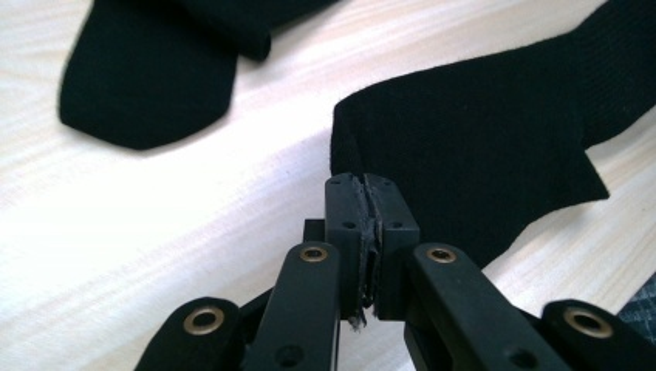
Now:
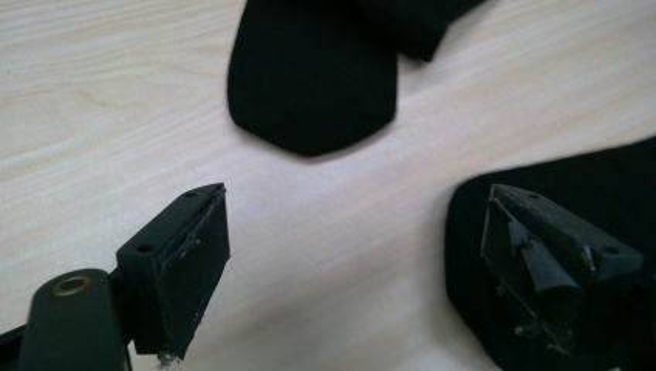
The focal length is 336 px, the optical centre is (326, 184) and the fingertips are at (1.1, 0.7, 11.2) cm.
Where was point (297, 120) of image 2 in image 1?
[128, 117]
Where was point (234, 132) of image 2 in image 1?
[64, 131]
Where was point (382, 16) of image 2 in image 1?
[208, 20]
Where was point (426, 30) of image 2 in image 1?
[249, 32]
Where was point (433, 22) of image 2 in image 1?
[254, 25]
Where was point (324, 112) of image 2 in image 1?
[156, 109]
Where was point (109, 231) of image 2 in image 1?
out of view
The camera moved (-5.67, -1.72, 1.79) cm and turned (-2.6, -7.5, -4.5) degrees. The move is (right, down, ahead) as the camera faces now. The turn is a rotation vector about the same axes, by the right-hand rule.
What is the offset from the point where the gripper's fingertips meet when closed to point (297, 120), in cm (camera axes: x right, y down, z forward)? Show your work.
Match in image 1: (128, 117)
Lens distortion: small
Corrected for the turn = (128, 117) rotated by (2.6, 7.5, 4.5) degrees = (188, 93)
Disparity in x = 188 - 297 = -109 px
Pixels from centre = 188 - 326 = -138 px
Depth = (focal length * move right - pixels from centre * move ahead) / disparity = (336 * (-5.67) - (-138) * 1.79) / (-109) = (-1905.12 - (-247.02)) / (-109) = -1658.1 / (-109) = 15.2 cm
Right of the camera = (x - centre x) * depth / focal length = (297 - 326) * 15.2 / 336 = -1.3 cm
Down from the camera = (y - centre y) * depth / focal length = (120 - 184) * 15.2 / 336 = -2.9 cm
From the fingertips = (right, down, depth) - fingertips = (-1.3, -2.9, 15.2) - (1.1, 0.7, 11.2) = (-2.4, -3.6, 4.0) cm
Would the fingertips close on that exact spot? no
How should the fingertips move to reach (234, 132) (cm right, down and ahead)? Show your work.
Match in image 1: (64, 131)
Lens distortion: small
Corrected for the turn = (64, 131) rotated by (2.6, 7.5, 4.5) degrees = (132, 103)
Disparity in x = 132 - 234 = -102 px
Pixels from centre = 132 - 326 = -194 px
Depth = (focal length * move right - pixels from centre * move ahead) / disparity = (336 * (-5.67) - (-194) * 1.79) / (-102) = (-1905.12 - (-347.26)) / (-102) = -1557.86 / (-102) = 15.3 cm
Right of the camera = (x - centre x) * depth / focal length = (234 - 326) * 15.3 / 336 = -4.2 cm
Down from the camera = (y - centre y) * depth / focal length = (132 - 184) * 15.3 / 336 = -2.4 cm
From the fingertips = (right, down, depth) - fingertips = (-4.2, -2.4, 15.3) - (1.1, 0.7, 11.2) = (-5.3, -3.1, 4.1) cm
Would the fingertips close on that exact spot? no
